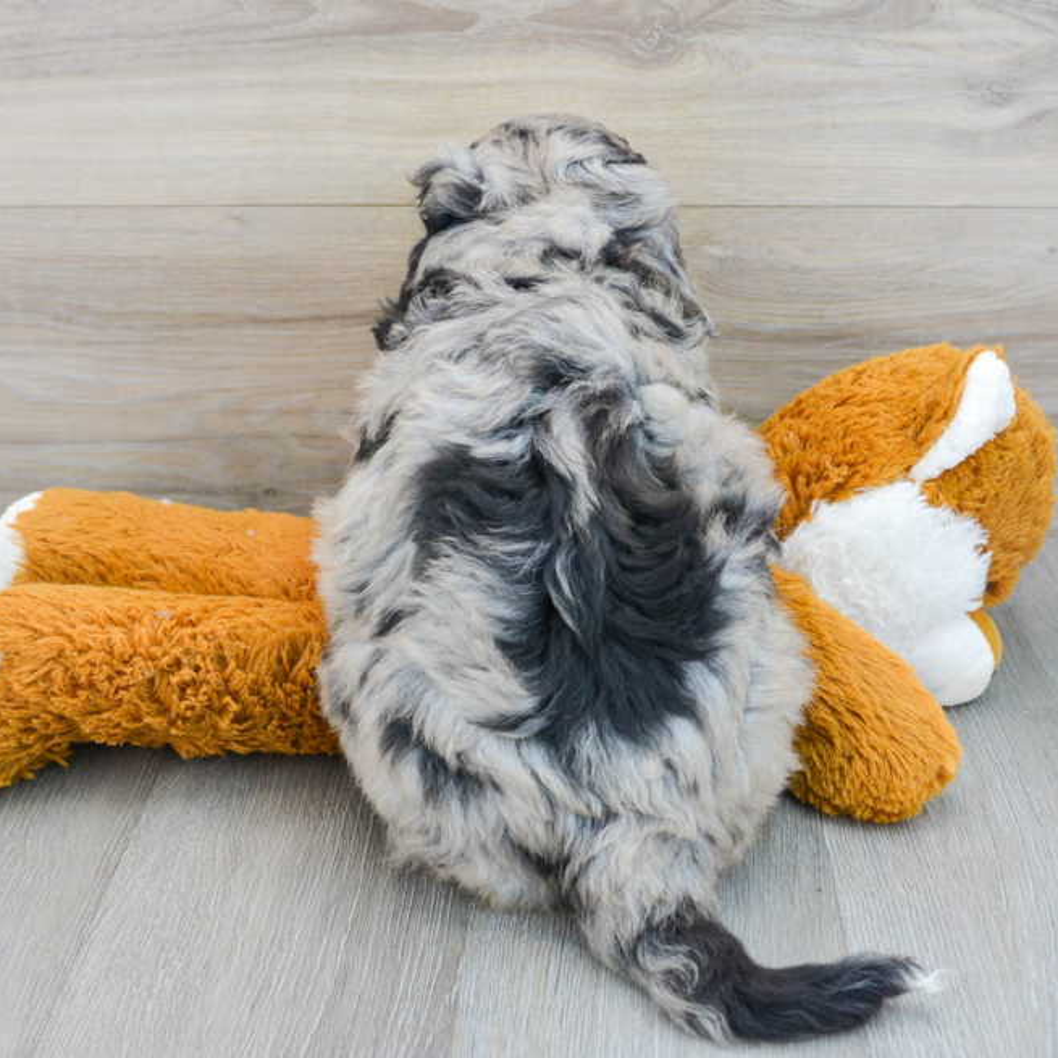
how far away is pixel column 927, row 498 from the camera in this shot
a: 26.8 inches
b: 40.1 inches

a

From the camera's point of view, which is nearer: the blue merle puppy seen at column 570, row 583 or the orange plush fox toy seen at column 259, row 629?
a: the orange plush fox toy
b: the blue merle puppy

b

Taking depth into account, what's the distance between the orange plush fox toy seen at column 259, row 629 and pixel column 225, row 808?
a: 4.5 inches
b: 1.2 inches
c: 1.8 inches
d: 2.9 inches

d

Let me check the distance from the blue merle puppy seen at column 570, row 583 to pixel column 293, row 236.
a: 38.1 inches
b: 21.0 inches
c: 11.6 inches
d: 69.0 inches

c

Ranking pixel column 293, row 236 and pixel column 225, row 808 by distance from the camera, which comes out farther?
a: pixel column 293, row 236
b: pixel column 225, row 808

a

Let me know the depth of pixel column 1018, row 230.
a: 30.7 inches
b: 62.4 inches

a

